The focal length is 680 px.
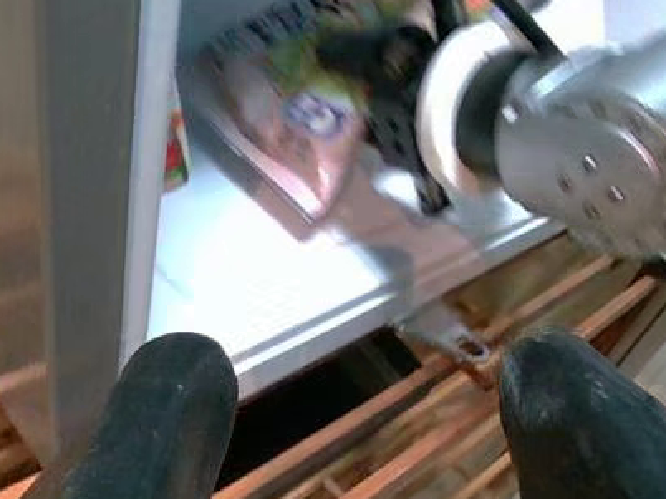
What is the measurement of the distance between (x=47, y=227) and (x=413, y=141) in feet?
0.493

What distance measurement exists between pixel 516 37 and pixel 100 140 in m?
0.167

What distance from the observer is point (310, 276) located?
30.3 cm

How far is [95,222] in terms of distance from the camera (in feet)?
0.481

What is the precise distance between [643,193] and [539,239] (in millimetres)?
187

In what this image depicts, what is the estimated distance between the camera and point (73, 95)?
0.422ft

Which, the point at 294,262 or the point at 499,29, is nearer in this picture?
the point at 499,29

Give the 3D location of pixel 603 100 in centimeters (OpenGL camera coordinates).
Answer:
(7.7, 4.2, -20.0)

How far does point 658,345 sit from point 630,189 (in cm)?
49.0

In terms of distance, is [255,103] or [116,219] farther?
[255,103]

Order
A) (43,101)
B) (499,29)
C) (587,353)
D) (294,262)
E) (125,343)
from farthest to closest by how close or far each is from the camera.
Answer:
(294,262) > (499,29) > (125,343) > (43,101) > (587,353)

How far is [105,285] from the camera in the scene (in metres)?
0.158

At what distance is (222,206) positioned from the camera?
32.1cm

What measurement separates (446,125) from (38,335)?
152 mm

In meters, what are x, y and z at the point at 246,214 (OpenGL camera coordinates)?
(-0.041, 0.016, -0.320)

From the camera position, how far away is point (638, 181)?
0.642ft

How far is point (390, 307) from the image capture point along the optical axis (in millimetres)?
315

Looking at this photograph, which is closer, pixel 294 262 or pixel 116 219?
pixel 116 219

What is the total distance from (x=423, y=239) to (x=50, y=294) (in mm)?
208

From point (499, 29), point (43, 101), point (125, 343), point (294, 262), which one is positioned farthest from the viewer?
point (294, 262)

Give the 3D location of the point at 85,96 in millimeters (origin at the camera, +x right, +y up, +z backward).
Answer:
(-47, 29, -129)

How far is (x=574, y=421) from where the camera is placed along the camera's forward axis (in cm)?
7.6

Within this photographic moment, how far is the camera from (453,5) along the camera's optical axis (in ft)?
0.839
